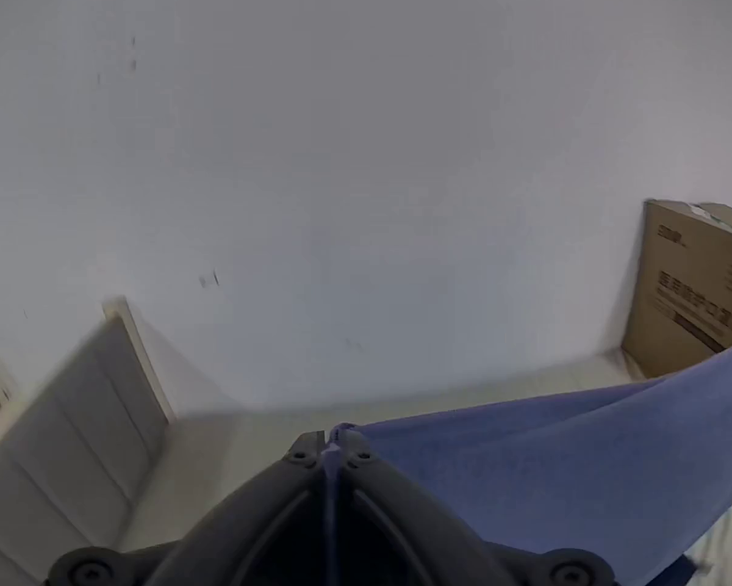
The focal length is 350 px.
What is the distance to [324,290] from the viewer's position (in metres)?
0.83

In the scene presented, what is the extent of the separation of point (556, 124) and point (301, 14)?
638mm

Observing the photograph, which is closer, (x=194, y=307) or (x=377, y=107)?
(x=377, y=107)

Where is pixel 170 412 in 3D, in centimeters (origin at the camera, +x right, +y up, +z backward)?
(-58.4, -36.8, -89.9)

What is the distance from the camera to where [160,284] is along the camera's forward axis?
0.78m

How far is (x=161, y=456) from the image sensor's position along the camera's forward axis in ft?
2.48

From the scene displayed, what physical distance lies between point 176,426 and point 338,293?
24.53 inches

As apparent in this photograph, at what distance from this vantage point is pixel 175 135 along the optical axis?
0.64 metres

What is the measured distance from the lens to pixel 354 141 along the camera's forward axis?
695 millimetres

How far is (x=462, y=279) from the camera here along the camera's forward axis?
0.85m

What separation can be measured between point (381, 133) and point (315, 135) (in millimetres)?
142

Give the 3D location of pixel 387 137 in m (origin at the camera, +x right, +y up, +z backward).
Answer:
(0.051, 0.332, -0.697)

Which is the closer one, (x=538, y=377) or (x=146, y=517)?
(x=146, y=517)

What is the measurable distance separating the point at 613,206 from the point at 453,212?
0.50m

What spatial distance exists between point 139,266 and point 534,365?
3.764 feet

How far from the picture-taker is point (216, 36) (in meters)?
0.56

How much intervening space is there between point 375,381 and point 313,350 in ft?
0.65

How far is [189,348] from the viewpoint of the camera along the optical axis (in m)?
0.86

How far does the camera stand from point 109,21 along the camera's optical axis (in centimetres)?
49.1

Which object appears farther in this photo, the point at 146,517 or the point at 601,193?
the point at 601,193

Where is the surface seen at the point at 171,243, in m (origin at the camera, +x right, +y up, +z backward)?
(-0.466, 0.120, -0.741)
